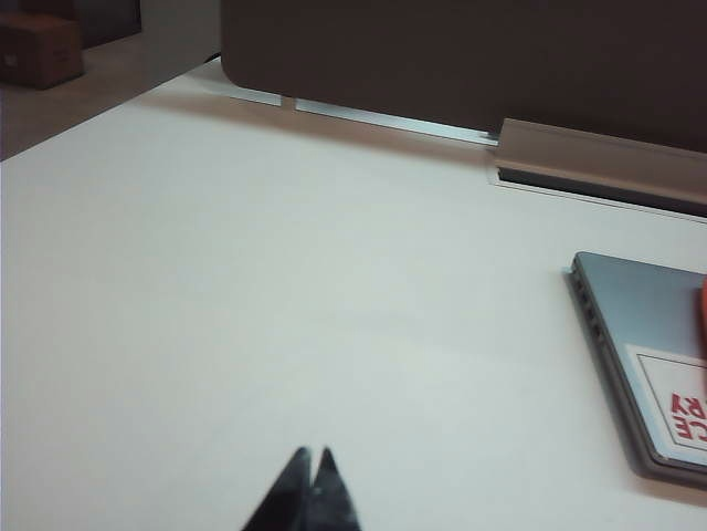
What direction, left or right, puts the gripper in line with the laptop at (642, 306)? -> right
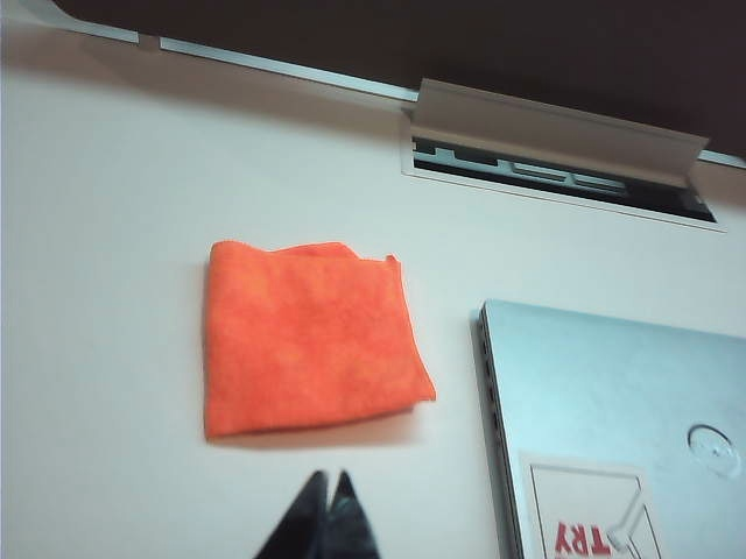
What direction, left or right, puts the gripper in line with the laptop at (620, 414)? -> right
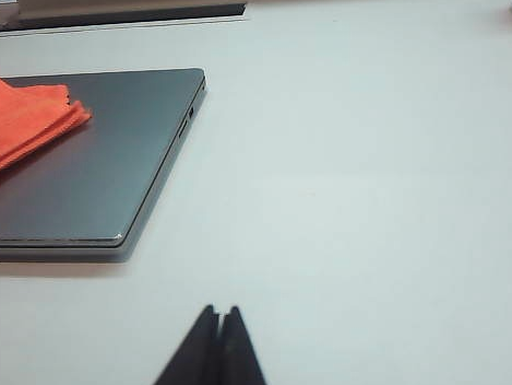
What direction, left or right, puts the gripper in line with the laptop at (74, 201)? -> left
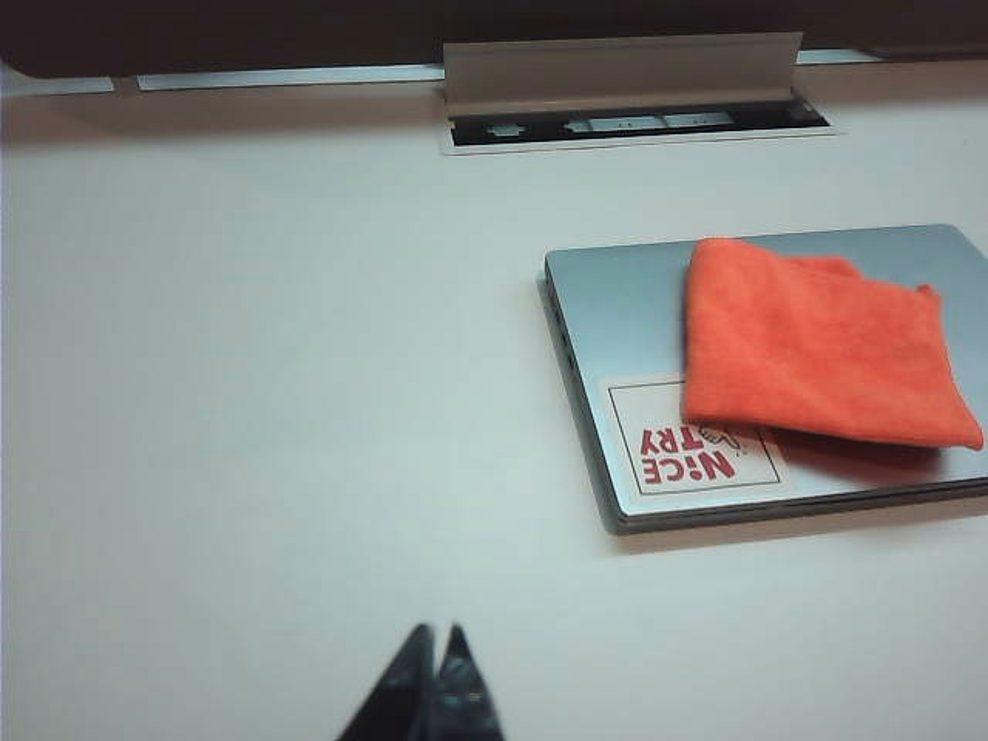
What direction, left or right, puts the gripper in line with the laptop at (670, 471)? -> right
